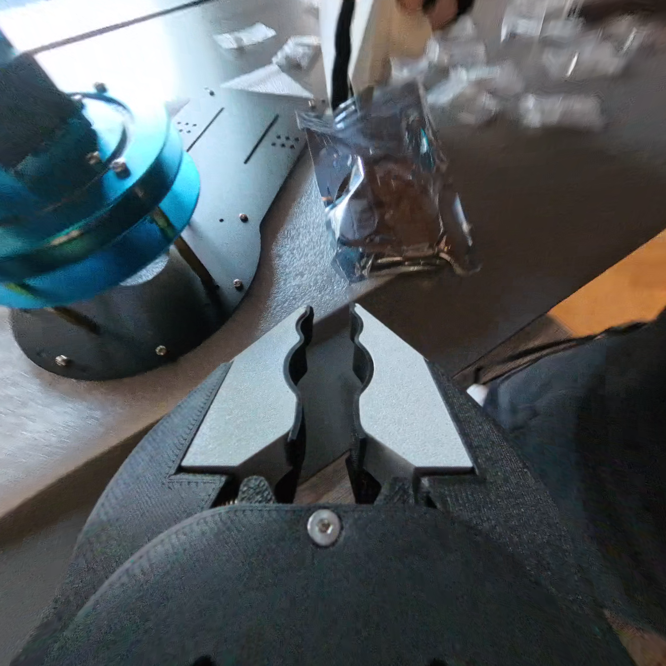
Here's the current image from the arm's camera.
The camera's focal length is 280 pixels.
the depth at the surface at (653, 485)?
16.7 cm
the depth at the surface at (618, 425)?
19.0 cm
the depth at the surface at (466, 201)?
20.3 cm
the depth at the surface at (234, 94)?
26.1 cm
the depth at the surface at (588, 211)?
19.4 cm
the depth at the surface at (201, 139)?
23.3 cm
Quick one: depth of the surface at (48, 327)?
16.1 cm
